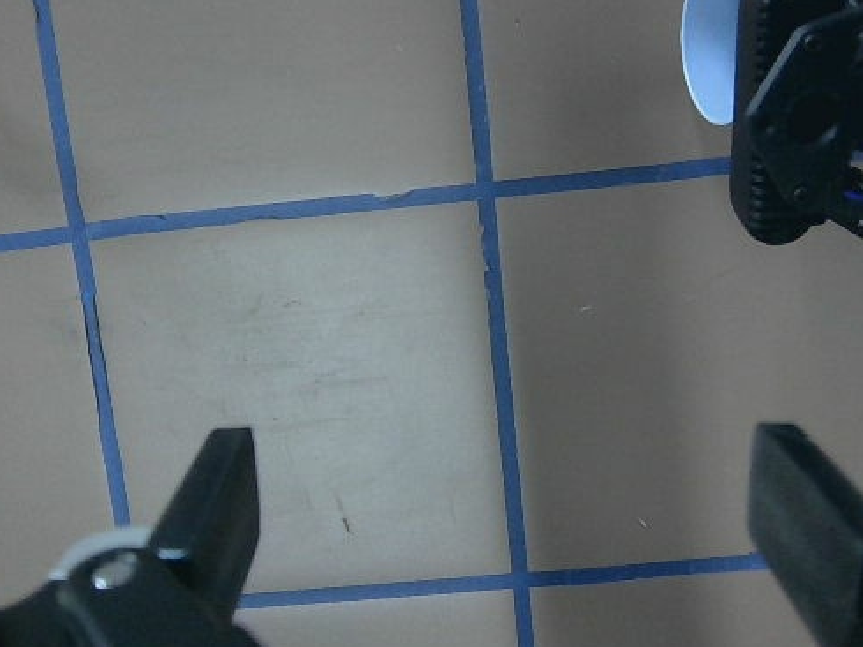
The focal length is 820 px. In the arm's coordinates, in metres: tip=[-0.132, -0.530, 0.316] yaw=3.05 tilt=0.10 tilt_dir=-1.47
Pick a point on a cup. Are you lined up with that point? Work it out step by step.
Cup: at (712, 6)
Going straight down, the gripper lands at: (486, 253)
Gap right in the image ≈ 0.114 m
Gap up in the image ≈ 0.127 m
Image right, in the arm's axes = (cos(yaw), sin(yaw)) = (cos(3.05), sin(3.05)) = (-0.996, 0.091)
Image up, in the arm's axes = (-sin(yaw), cos(yaw)) = (-0.091, -0.996)
Move = gap right × image right + gap up × image up = 0.114 × (-0.996, 0.091) + 0.127 × (-0.091, -0.996) = (-0.125, -0.116) m
Goal = tip + move = (-0.132, -0.530) + (-0.125, -0.116) = (-0.257, -0.646) m
Distance to move = √((-0.125)² + (-0.116)²) = 0.171 m
Lined up (within 0.02 m)? 0.171 ≥ 0.02, so no
